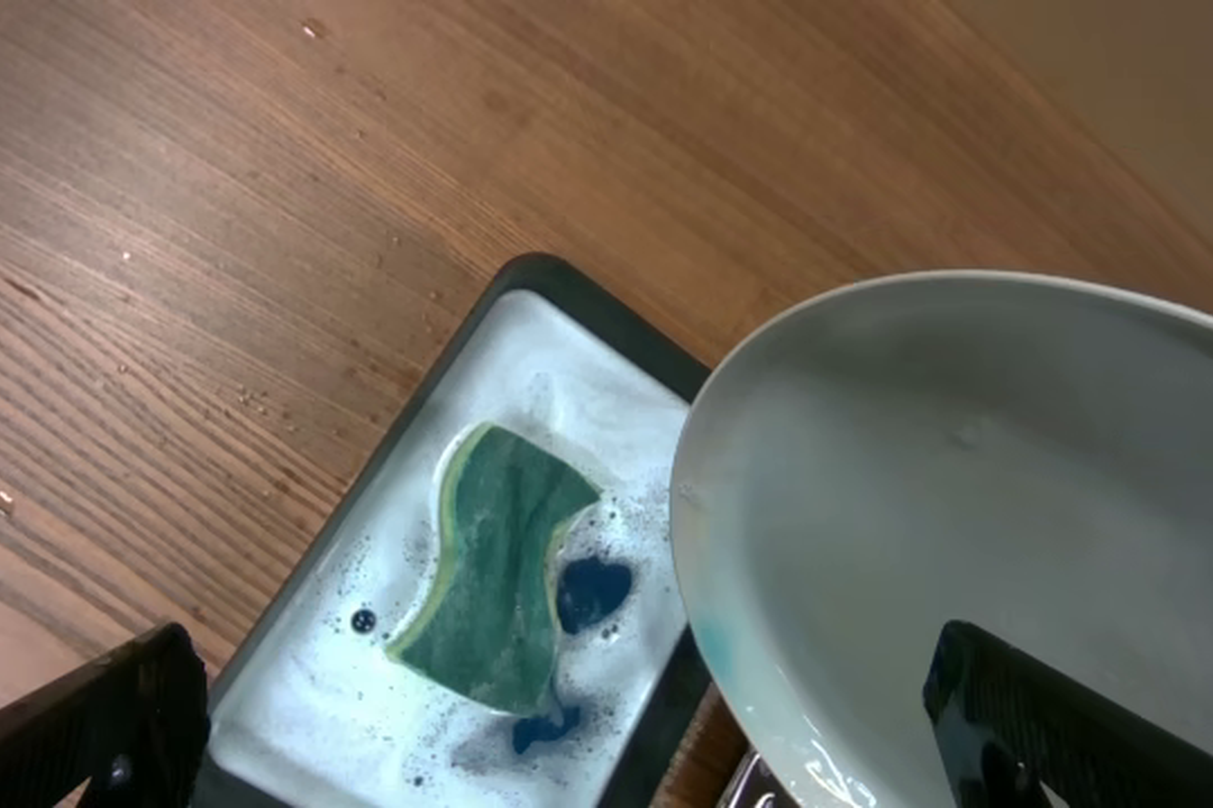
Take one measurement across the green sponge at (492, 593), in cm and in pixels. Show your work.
Real size ≈ 11.8 cm
Edges: (460, 692), (540, 449)
Size in the image = sqrt((540 - 460)^2 + (692 - 449)^2) = 256 px
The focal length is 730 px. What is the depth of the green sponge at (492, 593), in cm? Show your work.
Depth = focal length * real size / size in the image = 730 * 11.8 / 256 = 33.6 cm
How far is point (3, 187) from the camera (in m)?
0.309
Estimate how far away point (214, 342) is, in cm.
32.6
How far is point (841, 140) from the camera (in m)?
0.462
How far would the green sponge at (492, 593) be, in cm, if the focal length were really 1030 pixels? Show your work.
Depth = focal length * real size / size in the image = 1030 * 11.8 / 256 = 47.5 cm
